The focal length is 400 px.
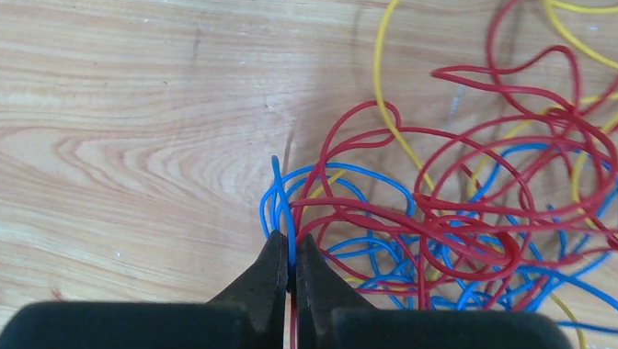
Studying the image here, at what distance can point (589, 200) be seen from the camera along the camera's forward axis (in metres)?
0.151

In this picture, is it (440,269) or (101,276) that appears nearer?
(440,269)

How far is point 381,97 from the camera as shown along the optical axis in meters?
0.153

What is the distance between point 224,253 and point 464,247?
0.103 metres

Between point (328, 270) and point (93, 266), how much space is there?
0.144 m

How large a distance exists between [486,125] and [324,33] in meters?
0.071

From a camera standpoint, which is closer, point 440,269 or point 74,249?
point 440,269

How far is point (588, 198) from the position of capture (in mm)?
153

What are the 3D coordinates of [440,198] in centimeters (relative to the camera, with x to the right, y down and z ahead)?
(5.3, 1.0, 16.2)

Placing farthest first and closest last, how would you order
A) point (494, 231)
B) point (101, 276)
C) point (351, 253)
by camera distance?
1. point (101, 276)
2. point (351, 253)
3. point (494, 231)

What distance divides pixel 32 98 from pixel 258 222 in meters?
0.112

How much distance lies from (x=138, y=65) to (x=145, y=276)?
0.326 ft

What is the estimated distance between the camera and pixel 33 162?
0.177 meters

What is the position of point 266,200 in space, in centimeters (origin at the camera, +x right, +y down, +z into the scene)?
(-1.9, 1.1, 17.2)

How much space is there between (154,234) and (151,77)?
0.071 m

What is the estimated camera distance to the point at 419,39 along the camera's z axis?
0.149 m

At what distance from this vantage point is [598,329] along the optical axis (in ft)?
0.573

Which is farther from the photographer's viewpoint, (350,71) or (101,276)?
(101,276)

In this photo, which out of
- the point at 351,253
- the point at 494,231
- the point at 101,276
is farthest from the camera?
the point at 101,276

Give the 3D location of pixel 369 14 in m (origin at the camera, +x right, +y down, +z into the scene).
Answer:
(0.022, -0.059, 0.148)

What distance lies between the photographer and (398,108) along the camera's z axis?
15.6 centimetres

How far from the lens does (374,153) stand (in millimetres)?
162

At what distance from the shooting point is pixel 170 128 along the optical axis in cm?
16.7
